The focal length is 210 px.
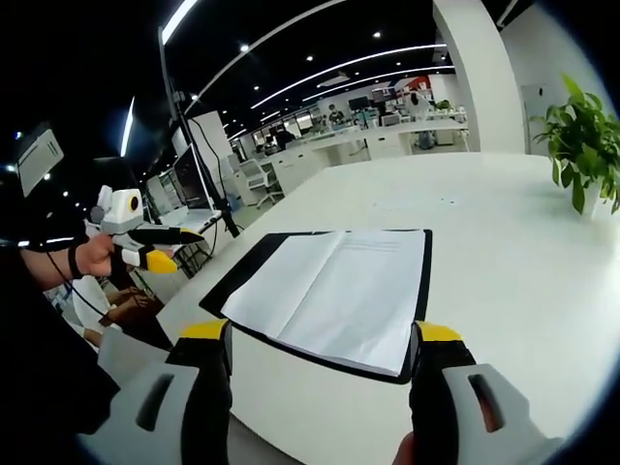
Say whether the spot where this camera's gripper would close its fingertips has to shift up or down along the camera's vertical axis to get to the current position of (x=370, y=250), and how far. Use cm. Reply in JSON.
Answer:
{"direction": "up", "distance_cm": 3.5}

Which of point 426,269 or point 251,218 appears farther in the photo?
point 251,218

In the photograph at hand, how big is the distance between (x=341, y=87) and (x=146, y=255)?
6.635 meters

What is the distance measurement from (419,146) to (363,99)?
2.214 m

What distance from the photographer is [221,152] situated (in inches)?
156.24

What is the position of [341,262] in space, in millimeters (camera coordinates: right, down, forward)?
(46, 49, 397)

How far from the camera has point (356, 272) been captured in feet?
1.170

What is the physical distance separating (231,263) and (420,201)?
574 mm

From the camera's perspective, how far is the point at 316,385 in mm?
212

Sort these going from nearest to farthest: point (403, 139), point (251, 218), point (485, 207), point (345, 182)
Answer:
point (485, 207), point (345, 182), point (403, 139), point (251, 218)

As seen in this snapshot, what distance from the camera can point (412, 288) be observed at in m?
0.285

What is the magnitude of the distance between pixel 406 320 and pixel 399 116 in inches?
170.76

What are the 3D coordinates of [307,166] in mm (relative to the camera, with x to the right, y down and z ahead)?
(-137, -958, 2662)

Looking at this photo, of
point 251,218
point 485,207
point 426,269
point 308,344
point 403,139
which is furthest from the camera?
point 251,218

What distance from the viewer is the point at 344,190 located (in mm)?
773

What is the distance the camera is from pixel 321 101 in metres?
5.070

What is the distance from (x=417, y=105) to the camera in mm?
3277

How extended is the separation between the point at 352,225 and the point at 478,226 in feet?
1.037

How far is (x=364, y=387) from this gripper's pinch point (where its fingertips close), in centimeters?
14.4

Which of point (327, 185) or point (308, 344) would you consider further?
point (327, 185)

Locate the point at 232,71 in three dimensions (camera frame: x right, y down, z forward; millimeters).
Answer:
(-1724, -3334, 2835)

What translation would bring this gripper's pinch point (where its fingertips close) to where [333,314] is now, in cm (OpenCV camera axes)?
(2.0, 5.6, 16.9)

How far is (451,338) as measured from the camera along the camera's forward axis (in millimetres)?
63

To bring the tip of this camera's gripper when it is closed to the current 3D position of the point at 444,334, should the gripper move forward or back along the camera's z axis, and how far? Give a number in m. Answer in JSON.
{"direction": "back", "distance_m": 0.058}

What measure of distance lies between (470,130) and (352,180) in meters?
2.546

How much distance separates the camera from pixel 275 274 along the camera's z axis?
17.49 inches

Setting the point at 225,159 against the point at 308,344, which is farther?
the point at 225,159
